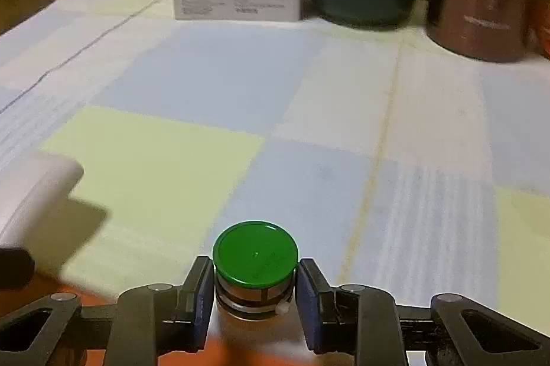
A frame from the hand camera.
how wide the green screw cap located at column 254, row 254 is? Report lengths in centimeters. A rough figure will do. Format: JSON
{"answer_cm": 3}

Tell me the distance between the camera and the green screw cap located at column 254, row 254. Report lengths in centimeters. A rough figure will do. Format: JSON
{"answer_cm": 14}

